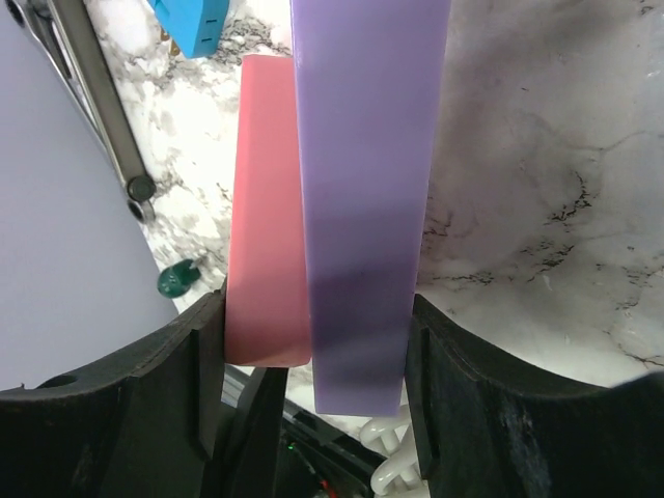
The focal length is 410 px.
To get the blue plug farther from the gripper, should someone slide it right or left in the camera image? left
Suppose the camera faces due south. Is the blue plug on the west or east side of the purple bar? east
Which wording, farther from or closer to, turns 'the purple bar is ___ the lens than the blue plug' into an incorrect statement? farther from
Cutting a taut straight cable from the camera to each object, which object, the blue plug or the purple bar, gets the longer cable? the blue plug
